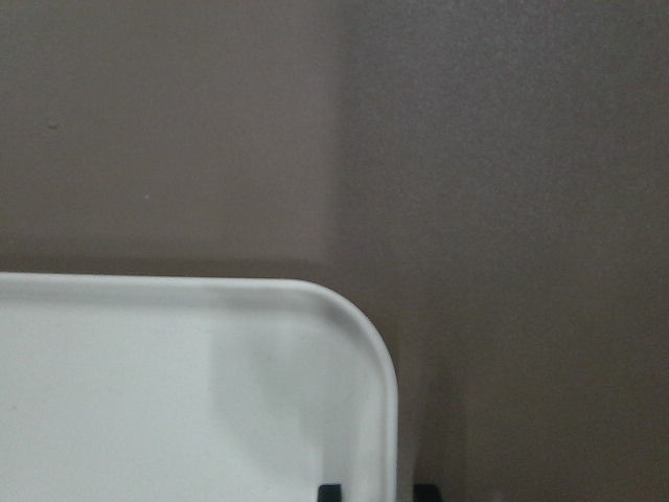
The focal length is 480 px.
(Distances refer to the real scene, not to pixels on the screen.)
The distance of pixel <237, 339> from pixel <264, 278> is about 2.2 cm.
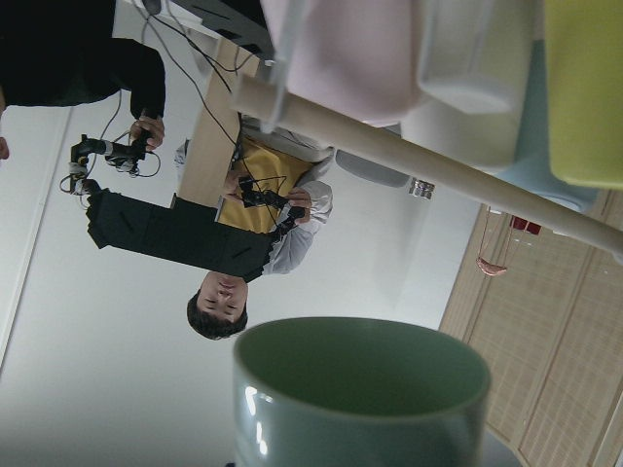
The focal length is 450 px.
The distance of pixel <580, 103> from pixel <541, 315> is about 179.0 cm.
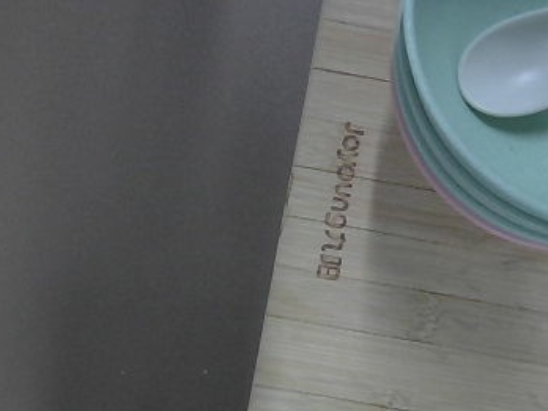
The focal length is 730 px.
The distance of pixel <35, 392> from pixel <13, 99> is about 13.5 cm.
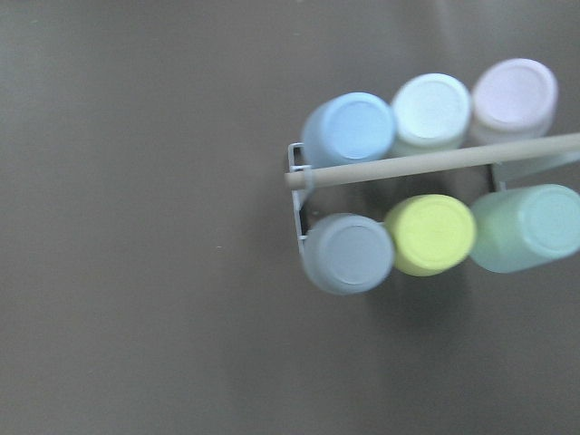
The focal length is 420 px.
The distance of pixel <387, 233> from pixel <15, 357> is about 41.5 cm.
